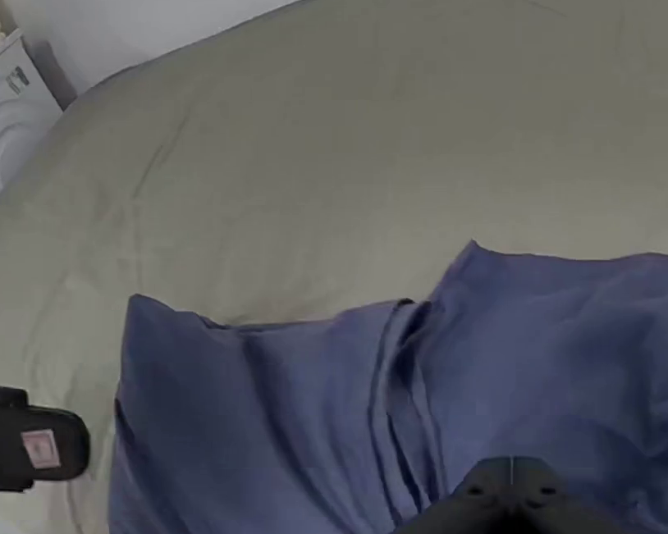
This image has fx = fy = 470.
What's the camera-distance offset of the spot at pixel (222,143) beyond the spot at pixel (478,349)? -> approx. 36.3 centimetres
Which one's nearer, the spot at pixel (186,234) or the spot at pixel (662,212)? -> the spot at pixel (662,212)
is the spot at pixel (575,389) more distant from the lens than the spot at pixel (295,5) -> no
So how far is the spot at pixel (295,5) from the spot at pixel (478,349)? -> approx. 108.2 centimetres
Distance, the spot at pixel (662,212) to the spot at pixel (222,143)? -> approx. 51.3 centimetres
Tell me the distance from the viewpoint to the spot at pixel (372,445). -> approx. 22.8 centimetres
